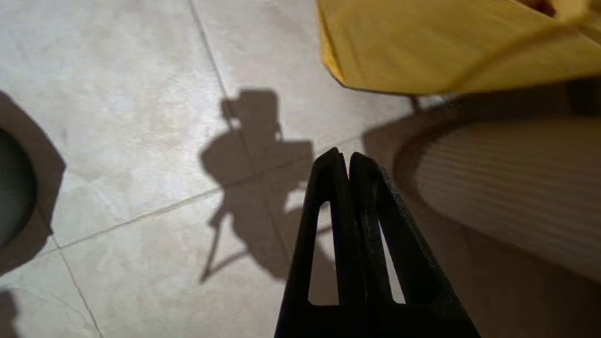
[request] How far back from the spot at pixel (x=550, y=0) is the spot at pixel (x=207, y=10) along the optical axis?
[reply] Approx. 28.2 centimeters
[request] Can you estimate how far the spot at pixel (x=596, y=258) is from the spot at pixel (x=521, y=211)?
[reply] Approx. 9.0 centimeters
[request] i need the depth for the spot at pixel (x=521, y=211)
[reply] Approx. 42.5 centimeters
